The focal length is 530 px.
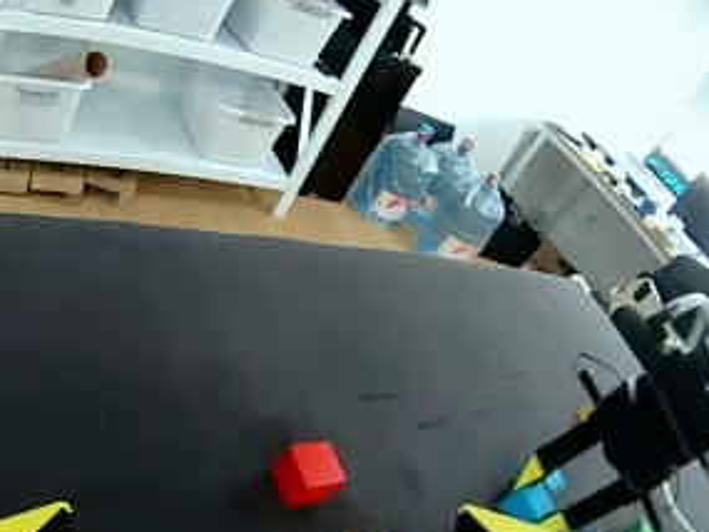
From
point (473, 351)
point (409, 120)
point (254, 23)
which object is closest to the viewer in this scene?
point (473, 351)

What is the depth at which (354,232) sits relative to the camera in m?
2.033

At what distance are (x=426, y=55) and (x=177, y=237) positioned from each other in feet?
6.813

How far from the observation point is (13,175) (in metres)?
1.247

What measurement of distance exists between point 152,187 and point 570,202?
2.290m

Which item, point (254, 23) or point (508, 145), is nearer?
point (254, 23)

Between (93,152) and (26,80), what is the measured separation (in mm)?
298

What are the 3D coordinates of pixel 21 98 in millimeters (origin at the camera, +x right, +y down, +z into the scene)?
(-858, -478, 1141)

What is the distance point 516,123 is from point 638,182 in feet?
2.392

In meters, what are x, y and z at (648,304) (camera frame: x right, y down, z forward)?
(1.073, 0.108, 1.686)

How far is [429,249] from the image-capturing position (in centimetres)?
216.6

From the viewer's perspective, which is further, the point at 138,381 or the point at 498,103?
the point at 498,103

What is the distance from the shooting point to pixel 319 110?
1808mm

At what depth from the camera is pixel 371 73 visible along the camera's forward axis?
1756 mm

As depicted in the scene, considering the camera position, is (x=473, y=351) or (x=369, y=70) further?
(x=369, y=70)

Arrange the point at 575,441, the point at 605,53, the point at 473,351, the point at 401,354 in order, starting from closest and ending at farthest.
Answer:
the point at 575,441 → the point at 401,354 → the point at 473,351 → the point at 605,53

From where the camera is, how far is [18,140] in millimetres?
1210

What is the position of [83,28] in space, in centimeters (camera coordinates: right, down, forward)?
(-64.2, -61.8, 108.7)

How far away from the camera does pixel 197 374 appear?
0.332 metres

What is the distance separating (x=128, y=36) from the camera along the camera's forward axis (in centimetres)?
115.8

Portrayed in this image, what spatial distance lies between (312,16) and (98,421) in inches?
54.79

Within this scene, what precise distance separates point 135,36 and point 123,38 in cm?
3.3

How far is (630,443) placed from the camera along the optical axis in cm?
30.3
